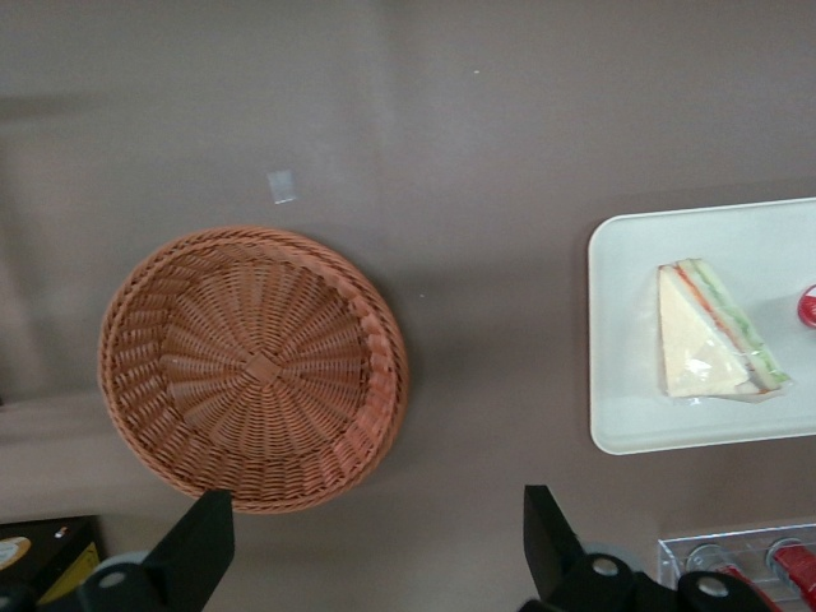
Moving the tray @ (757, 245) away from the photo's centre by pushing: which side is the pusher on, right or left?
left
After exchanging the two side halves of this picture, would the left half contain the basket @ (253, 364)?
no
